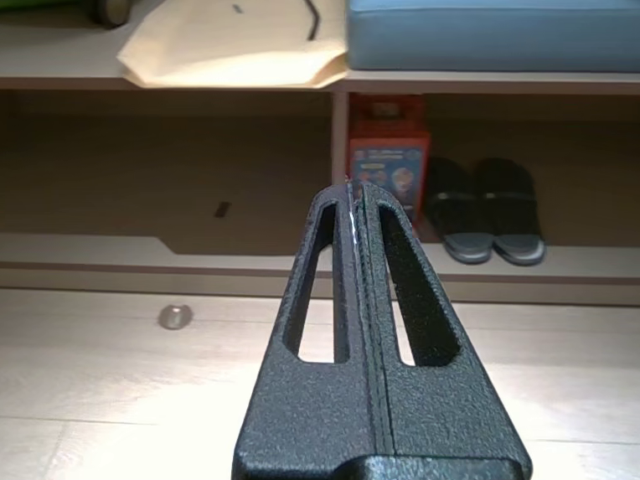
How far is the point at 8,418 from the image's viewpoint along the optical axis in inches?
32.06

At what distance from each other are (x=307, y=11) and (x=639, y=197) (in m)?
0.731

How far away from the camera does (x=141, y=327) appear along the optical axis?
3.083ft

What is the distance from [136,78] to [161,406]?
48.2 centimetres

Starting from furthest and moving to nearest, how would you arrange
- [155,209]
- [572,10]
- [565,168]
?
[565,168], [155,209], [572,10]

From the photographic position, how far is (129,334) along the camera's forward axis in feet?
3.043

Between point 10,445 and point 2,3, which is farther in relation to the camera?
point 2,3

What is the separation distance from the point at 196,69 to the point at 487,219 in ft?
1.886

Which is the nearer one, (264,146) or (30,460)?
(30,460)

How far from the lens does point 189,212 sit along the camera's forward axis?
1045 mm

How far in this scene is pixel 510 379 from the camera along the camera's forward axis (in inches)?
34.23

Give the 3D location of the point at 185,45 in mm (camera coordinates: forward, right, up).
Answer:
(743, -187, 269)

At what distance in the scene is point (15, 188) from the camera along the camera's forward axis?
3.599 ft

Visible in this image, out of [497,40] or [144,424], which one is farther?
[144,424]

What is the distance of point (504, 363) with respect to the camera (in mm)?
890

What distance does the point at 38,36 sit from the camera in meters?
0.809

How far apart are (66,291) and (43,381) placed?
189 millimetres

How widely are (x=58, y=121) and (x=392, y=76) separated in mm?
915

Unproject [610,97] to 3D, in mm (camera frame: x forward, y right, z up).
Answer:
(1226, 647, 319)

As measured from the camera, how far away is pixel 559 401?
2.760 feet

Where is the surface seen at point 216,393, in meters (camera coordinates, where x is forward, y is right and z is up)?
(0.848, -0.161, -0.236)

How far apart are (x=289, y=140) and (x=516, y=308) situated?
0.588 meters

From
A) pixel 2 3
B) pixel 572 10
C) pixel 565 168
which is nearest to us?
pixel 572 10
